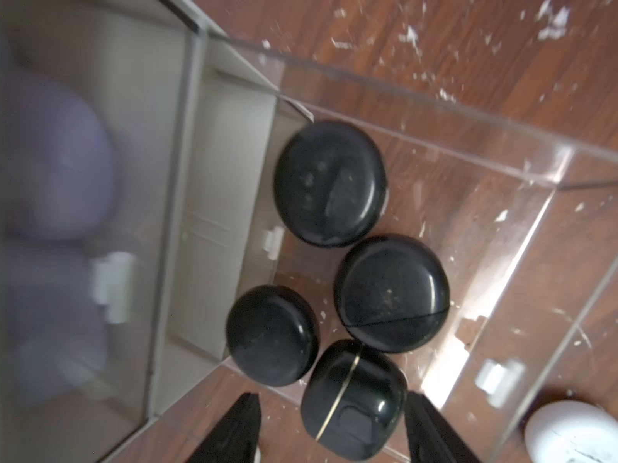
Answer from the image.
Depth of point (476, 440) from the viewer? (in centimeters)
15.9
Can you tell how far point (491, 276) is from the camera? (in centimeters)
14.7
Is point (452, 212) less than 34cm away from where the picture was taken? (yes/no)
Yes
